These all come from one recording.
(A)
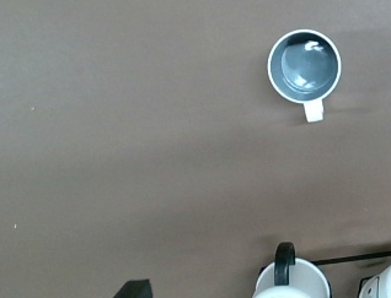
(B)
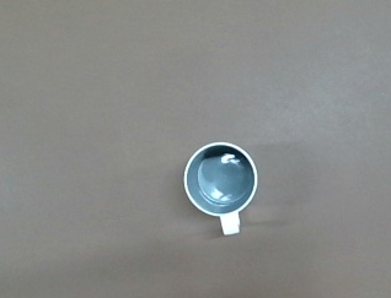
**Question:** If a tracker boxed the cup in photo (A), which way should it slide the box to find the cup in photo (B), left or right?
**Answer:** left

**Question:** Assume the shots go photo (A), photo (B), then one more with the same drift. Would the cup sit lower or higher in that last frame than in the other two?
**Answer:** lower

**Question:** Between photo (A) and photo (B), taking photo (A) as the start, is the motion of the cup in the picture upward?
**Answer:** no

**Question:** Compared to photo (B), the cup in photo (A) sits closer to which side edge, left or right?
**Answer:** right

